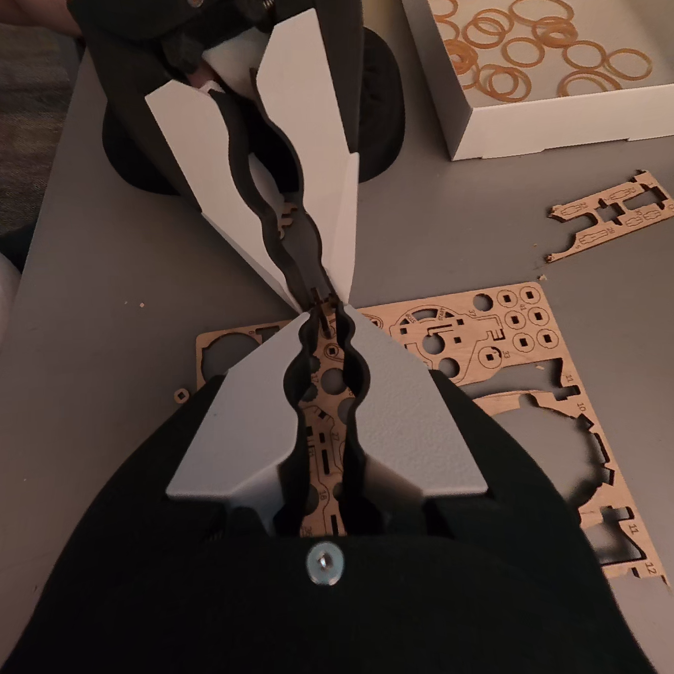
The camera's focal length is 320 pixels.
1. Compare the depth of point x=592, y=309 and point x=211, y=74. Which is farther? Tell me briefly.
Point x=592, y=309 is farther.
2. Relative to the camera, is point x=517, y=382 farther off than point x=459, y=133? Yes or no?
No.
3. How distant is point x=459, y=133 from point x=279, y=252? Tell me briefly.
Somewhere around 12.8cm.
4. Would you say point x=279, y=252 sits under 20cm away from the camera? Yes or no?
Yes.
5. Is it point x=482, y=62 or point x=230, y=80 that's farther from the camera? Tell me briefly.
Point x=482, y=62 sits farther back.
